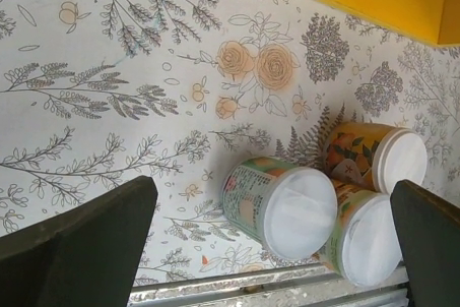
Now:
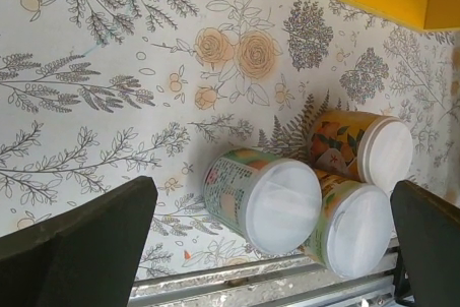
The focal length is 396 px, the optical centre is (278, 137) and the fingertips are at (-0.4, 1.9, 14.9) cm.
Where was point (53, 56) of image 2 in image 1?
[86, 66]
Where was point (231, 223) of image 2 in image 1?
[248, 228]
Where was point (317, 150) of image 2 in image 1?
[332, 161]
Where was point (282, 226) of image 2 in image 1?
[299, 232]
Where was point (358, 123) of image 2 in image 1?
[373, 134]
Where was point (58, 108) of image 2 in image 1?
[89, 114]
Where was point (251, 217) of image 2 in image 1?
[269, 223]
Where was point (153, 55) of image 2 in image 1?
[178, 66]
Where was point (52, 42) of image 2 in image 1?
[86, 52]
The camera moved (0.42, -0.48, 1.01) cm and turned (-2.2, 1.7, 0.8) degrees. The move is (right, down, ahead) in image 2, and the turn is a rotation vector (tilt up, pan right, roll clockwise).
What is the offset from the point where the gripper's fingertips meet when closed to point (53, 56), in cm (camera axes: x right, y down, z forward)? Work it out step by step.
In image 1: (86, 66)
Lens distortion: small
Without the rotation = (86, 66) rotated by (2.2, -1.7, -0.8) degrees = (69, 52)
Shift in x = 69 - 53 = 16 px
Pixels from centre = 69 - 278 = -209 px
Depth = (focal length × move right - pixels from centre × move ahead) / shift = (396 × 0.42 - (-209) × 1.01) / 16 = (166.32 - (-211.09)) / 16 = 377.41 / 16 = 23.6 cm
Right of the camera ≈ -13.6 cm
Down from the camera ≈ -4.9 cm
Offset = (right, down, depth) - fingertips = (-13.6, -4.9, 23.6) - (-0.4, 1.9, 14.9) = (-13.2, -6.8, 8.7) cm
Between the fingers? no
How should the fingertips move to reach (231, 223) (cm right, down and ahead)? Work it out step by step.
In image 1: (248, 228)
Lens distortion: small
Without the rotation = (248, 228) rotated by (2.2, -1.7, -0.8) degrees = (238, 213)
Shift in y = 213 - 223 = -10 px
Pixels from centre = 213 - 137 = 76 px
Depth = (focal length × move down - pixels from centre × move ahead) / shift = (396 × (-0.48) - 76 × 1.01) / (-10) = (-190.08 - 76.76) / (-10) = -266.84 / (-10) = 26.7 cm
Right of the camera = (x - centre x) × depth / focal length = (231 - 278) × 26.7 / 396 = -3.2 cm
Down from the camera = (y - centre y) × depth / focal length = (223 - 137) × 26.7 / 396 = 5.8 cm
Offset = (right, down, depth) - fingertips = (-3.2, 5.8, 26.7) - (-0.4, 1.9, 14.9) = (-2.8, 3.9, 11.8) cm
Between the fingers? no
